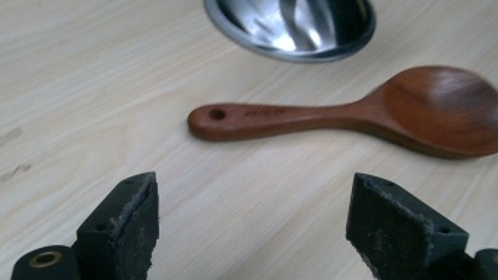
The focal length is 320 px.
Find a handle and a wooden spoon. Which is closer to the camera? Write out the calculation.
Handle: at (222, 121), depth ≈ 18.6 cm
Wooden spoon: at (435, 111), depth ≈ 21.3 cm
Comparison: 18.6 < 21.3
Closer: handle
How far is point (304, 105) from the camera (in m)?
0.21
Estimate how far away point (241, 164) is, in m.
0.19
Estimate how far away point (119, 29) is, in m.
0.24
